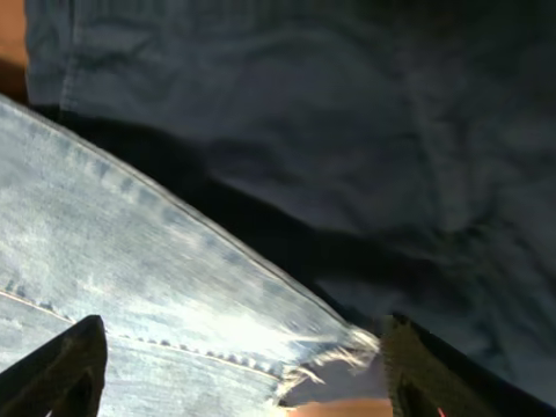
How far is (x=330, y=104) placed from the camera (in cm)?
22.1

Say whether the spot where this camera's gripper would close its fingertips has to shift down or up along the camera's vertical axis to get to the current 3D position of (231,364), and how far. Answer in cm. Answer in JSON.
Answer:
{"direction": "down", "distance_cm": 8.6}

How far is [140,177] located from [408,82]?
158 millimetres

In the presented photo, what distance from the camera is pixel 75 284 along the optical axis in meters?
0.252

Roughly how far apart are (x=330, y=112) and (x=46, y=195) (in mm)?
191

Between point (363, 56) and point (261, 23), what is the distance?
6.0 centimetres

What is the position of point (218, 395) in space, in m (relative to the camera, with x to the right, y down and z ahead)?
(-0.049, 0.153, 0.303)

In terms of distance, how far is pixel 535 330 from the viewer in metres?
0.239

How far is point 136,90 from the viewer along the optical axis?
217 mm

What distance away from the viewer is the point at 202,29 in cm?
21.0

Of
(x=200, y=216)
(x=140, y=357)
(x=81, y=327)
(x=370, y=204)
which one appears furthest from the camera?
(x=140, y=357)

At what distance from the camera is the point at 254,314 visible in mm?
213

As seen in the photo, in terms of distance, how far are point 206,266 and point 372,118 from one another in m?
0.127

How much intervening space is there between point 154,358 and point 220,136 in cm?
18.5

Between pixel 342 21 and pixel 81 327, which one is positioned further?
pixel 342 21

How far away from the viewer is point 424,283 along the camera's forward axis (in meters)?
0.223

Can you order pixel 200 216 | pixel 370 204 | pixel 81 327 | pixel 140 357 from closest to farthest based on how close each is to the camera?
pixel 81 327 < pixel 200 216 < pixel 370 204 < pixel 140 357

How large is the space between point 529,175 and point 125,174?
0.734 feet

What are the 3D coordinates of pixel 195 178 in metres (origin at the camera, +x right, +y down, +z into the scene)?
(-0.051, -0.018, 0.226)

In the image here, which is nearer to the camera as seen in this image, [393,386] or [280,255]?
[393,386]

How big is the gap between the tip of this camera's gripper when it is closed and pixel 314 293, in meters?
0.122

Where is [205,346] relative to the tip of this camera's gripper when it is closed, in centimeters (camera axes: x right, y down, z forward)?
(-4.3, 6.6, 17.3)

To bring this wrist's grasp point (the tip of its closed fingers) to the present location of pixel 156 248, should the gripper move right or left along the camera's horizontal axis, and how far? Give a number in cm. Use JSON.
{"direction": "left", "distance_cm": 6.1}

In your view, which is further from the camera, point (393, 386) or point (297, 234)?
point (297, 234)

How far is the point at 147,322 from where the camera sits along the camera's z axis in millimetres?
248

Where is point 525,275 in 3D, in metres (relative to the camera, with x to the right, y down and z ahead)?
(0.143, 0.039, 0.233)

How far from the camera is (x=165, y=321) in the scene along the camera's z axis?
242mm
